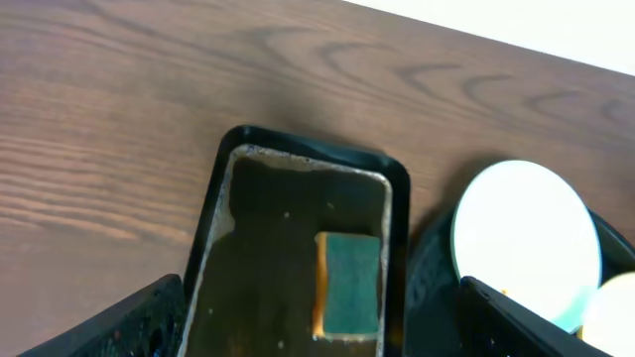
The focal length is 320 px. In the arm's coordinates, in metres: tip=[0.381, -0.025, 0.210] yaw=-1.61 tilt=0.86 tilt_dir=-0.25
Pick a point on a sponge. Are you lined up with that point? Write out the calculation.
Sponge: at (347, 307)
Where the gripper would land if it went straight down: (261, 301)
Gap right in the image ≈ 0.072 m
Gap up in the image ≈ -0.004 m
Image right, in the arm's axes = (cos(yaw), sin(yaw)) = (cos(-1.61), sin(-1.61)) = (-0.039, -0.999)
Image up, in the arm's axes = (-sin(yaw), cos(yaw)) = (0.999, -0.039)
Move = gap right × image right + gap up × image up = 0.072 × (-0.039, -0.999) + (-0.004) × (0.999, -0.039) = (-0.007, -0.072) m
New position = tip + move = (0.381, -0.025) + (-0.007, -0.072) = (0.374, -0.097) m
Distance to move = √((-0.007)² + (-0.072)²) = 0.072 m
Lined up (within 0.02 m)? 0.072 ≥ 0.02, so no
